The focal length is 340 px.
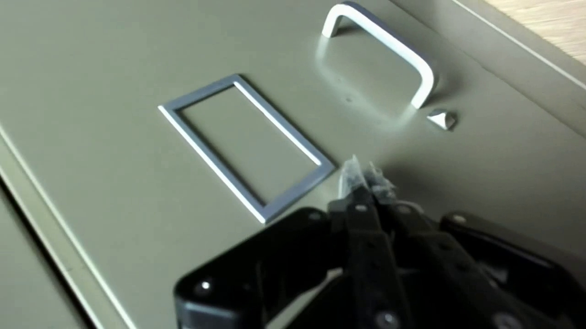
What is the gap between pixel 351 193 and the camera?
0.484ft

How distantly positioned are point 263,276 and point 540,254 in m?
0.083

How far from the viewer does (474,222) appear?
11.8 cm

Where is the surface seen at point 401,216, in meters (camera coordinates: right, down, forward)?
(0.039, 0.019, 0.122)

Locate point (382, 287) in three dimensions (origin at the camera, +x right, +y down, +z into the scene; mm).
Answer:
(20, 28, 78)

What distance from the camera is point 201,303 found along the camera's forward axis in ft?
0.266

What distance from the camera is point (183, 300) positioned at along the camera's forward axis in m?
0.081

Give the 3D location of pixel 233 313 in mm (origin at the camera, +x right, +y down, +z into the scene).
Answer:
(-16, 38, 87)

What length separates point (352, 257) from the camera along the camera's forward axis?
0.303 feet

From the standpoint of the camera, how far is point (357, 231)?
0.106 metres

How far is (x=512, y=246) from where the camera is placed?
0.342ft

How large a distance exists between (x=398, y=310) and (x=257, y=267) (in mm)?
40

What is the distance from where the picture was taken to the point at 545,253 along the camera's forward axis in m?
0.102

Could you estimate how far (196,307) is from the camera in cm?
8.0

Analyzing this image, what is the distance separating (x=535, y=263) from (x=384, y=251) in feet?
0.148
